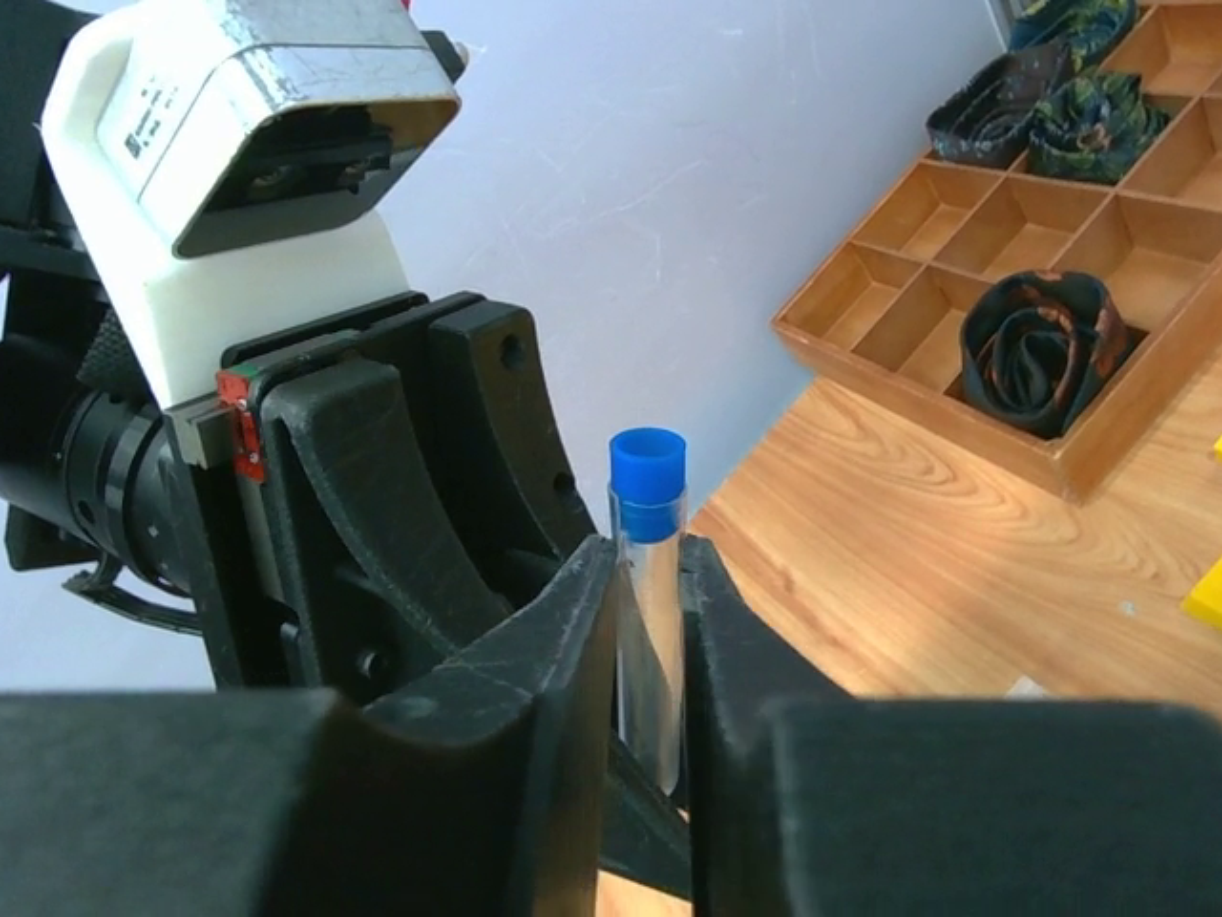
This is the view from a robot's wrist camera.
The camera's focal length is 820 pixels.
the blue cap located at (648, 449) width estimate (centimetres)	1.2
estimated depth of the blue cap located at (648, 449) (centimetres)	13.9
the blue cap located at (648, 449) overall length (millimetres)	19
